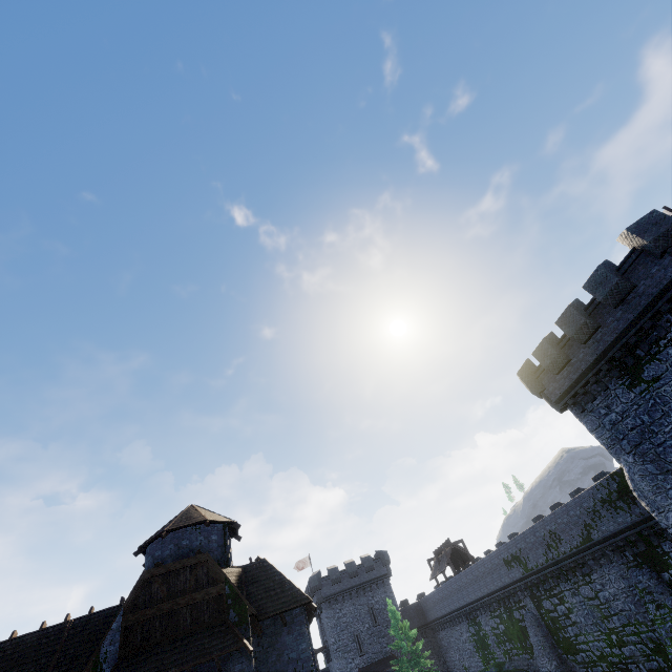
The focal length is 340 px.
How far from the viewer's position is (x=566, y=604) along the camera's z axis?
2550 centimetres

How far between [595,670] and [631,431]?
2038 cm

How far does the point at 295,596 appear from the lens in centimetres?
1891

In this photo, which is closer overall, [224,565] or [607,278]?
[607,278]

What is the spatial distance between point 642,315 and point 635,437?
6.24m

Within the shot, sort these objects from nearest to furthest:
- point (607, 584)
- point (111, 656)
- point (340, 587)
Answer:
point (111, 656)
point (607, 584)
point (340, 587)

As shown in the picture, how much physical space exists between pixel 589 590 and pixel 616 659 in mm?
3954

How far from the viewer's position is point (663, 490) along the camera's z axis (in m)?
15.7

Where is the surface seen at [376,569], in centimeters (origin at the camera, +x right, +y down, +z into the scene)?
(576, 3331, 4791)

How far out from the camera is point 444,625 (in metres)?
42.9

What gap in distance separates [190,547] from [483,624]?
110 feet

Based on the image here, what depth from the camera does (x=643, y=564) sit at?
793 inches

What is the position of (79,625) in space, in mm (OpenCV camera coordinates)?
(-13765, 15510, 18016)

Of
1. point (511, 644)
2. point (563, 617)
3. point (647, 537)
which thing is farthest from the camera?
point (511, 644)

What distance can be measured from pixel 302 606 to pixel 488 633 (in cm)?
2795

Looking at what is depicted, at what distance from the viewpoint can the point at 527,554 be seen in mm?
27891

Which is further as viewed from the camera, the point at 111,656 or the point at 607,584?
the point at 607,584

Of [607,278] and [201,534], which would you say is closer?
[607,278]

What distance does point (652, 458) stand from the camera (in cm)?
1633

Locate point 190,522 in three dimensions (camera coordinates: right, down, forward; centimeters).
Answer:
(-922, 1182, 2131)

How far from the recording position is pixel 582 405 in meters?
19.3

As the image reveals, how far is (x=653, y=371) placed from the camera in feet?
52.1

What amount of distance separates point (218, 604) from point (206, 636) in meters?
1.25
